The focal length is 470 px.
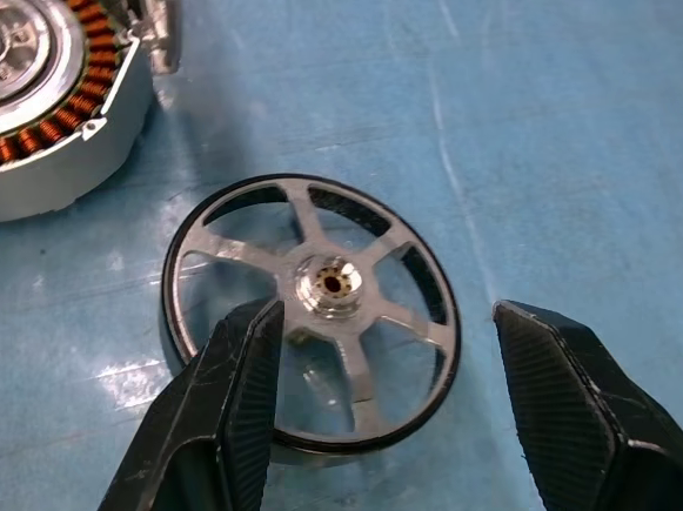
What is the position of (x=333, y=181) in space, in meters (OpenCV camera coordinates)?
(-0.003, -0.024, 0.154)

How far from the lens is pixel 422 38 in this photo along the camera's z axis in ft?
0.665

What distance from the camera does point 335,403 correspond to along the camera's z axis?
5.50 inches

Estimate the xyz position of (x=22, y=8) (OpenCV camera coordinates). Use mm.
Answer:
(-91, -70, 130)

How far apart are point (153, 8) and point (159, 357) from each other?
99 millimetres

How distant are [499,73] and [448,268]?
9.8 cm

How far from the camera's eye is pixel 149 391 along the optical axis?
0.130m

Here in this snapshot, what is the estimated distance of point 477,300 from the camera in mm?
165

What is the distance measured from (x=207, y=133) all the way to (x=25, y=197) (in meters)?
0.062

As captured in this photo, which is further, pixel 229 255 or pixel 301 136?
pixel 301 136

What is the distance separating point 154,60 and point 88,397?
101mm

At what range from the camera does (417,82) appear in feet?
0.635

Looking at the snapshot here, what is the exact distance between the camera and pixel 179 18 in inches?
5.15

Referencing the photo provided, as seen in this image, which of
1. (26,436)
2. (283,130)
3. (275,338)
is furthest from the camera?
(283,130)

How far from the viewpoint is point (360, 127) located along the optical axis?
18.0 centimetres

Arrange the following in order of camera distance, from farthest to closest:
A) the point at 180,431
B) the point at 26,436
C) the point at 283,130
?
1. the point at 283,130
2. the point at 26,436
3. the point at 180,431

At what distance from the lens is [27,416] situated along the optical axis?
121 mm

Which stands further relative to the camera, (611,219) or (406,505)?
(611,219)

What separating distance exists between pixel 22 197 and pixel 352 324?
0.321 ft

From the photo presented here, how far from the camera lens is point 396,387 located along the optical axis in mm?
146

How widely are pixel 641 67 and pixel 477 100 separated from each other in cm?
9.7

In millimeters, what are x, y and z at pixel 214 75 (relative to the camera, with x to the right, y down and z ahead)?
(-48, -68, 174)
